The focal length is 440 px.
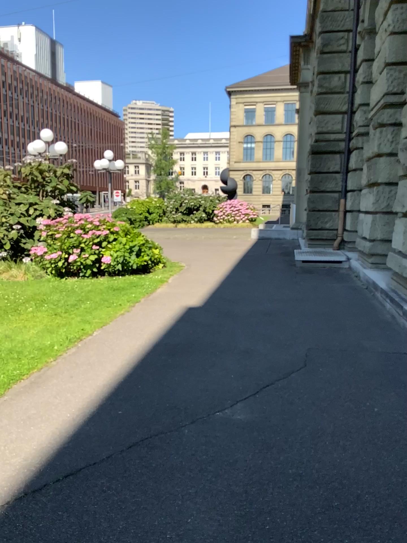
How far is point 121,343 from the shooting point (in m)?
4.61

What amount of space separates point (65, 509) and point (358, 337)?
3537mm

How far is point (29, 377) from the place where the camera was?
3748 millimetres

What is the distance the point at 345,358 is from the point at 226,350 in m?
1.14

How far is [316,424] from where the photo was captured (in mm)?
3012

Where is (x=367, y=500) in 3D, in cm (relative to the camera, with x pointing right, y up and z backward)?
(83, -119, -225)

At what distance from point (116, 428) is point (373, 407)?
1841 mm

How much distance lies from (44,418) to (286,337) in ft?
8.76

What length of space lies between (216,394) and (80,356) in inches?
57.9

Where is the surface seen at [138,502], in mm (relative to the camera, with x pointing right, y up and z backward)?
(-329, -1203, -2258)

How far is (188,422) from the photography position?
305 centimetres

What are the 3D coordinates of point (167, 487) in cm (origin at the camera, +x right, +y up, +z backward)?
(-19, -118, -237)

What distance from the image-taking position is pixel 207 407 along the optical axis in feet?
10.7

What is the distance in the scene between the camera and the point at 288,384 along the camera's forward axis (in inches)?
144

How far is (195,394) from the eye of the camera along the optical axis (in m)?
3.47

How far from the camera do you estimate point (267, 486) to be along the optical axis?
7.81 ft

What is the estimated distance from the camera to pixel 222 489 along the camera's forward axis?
2352 millimetres
